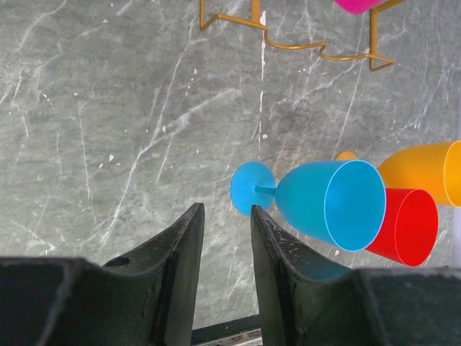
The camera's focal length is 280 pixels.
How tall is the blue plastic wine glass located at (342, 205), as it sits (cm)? about 16.5 cm
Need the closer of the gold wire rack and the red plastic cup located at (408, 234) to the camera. the red plastic cup
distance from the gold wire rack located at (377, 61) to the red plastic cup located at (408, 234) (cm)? about 34.7 cm
